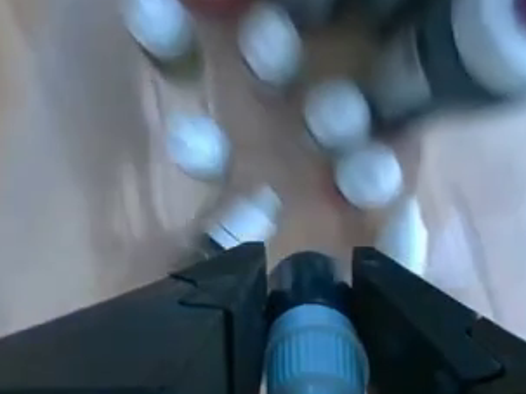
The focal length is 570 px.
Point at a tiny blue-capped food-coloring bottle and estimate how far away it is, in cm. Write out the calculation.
Position in the image: (313, 361)
Opposite edges: (264, 361), (367, 361)
Apparent size = 367 - 264 = 103 px
Physical size ≈ 1.5 cm
Depth = focal length · physical size / apparent size = 570 · 1.5 / 103 = 8.3 cm
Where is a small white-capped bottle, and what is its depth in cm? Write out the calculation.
Position in the image: (335, 115)
Opposite edges: (327, 81), (346, 147)
Apparent size = √((346 - 327)² + (147 - 81)²) = 69 px
Physical size ≈ 2.0 cm
Depth = focal length · physical size / apparent size = 570 · 2.0 / 69 = 16.5 cm
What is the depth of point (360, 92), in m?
0.169
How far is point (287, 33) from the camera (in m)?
0.166
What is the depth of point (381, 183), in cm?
17.5
